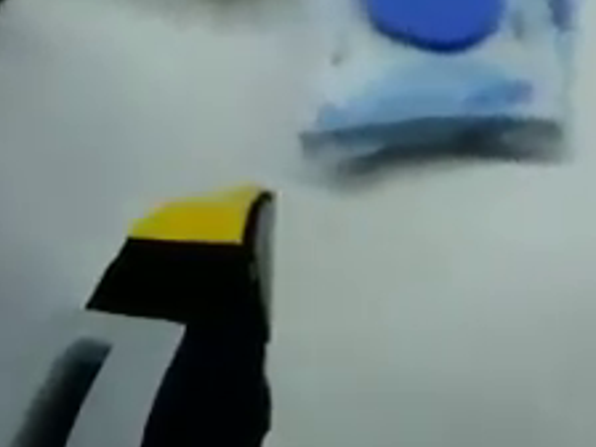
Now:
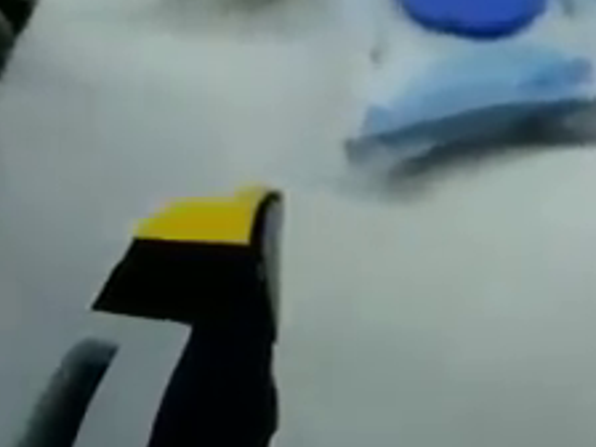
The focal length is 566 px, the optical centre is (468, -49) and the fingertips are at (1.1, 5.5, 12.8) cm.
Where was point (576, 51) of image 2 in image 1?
[519, 73]
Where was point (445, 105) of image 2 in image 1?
[395, 111]
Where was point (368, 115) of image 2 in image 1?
[323, 112]
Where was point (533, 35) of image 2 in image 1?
[483, 54]
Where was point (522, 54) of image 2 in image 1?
[470, 70]
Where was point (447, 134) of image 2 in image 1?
[394, 138]
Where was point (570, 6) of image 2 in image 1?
[520, 30]
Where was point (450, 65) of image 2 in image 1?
[404, 74]
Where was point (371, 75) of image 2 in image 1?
[330, 76]
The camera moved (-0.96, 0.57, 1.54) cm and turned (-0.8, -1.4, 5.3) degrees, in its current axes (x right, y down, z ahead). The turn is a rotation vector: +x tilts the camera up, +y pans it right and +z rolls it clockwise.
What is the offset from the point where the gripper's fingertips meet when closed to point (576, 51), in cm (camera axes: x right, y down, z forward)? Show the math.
In image 1: (519, 73)
Lens distortion: small
With the camera's turn undone = (519, 73) rotated by (0.8, 1.4, -5.3) degrees = (543, 59)
Parallax in x = 543 - 576 = -33 px
Pixels from centre = 543 - 468 = 75 px
Depth = (focal length * move right - pixels from centre * move ahead) / parallax = (566 * (-0.96) - 75 * 1.54) / (-33) = (-543.36 - 115.5) / (-33) = -658.86 / (-33) = 20.0 cm
Right of the camera = (x - centre x) * depth / focal length = (576 - 468) * 20.0 / 566 = 3.8 cm
Down from the camera = (y - centre y) * depth / focal length = (51 - (-49)) * 20.0 / 566 = 3.5 cm
From the fingertips = (right, down, depth) - fingertips = (3.8, 3.5, 20.0) - (1.1, 5.5, 12.8) = (2.7, -2.0, 7.2) cm
Between the fingers? no
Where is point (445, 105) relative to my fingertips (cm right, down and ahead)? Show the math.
In image 1: (395, 111)
Lens distortion: too large to triangulate
Depth by eye ≈ 19.6 cm
Right of the camera ≈ -0.8 cm
Down from the camera ≈ 5.5 cm
From the fingertips = (right, down, depth) - fingertips = (-0.8, 5.5, 19.6) - (1.1, 5.5, 12.8) = (-1.9, 0.0, 6.8) cm
Between the fingers? no
